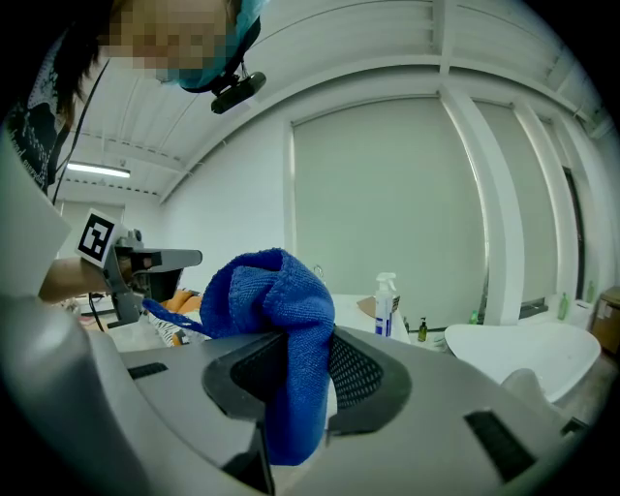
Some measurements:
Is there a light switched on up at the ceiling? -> Yes, it is on.
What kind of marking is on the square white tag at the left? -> It has a blocky black-and-white pattern, like a tracking marker.
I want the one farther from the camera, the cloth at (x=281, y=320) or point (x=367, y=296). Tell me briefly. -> I'd go with point (x=367, y=296).
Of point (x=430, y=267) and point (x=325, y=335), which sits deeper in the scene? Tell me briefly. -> Point (x=430, y=267).
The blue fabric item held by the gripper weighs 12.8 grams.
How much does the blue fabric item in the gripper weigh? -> It weighs 12.8 grams.
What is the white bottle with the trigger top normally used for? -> It is normally used for spraying a liquid, such as a cleaner.
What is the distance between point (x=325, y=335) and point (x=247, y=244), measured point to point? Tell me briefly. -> The distance is about 55 in.
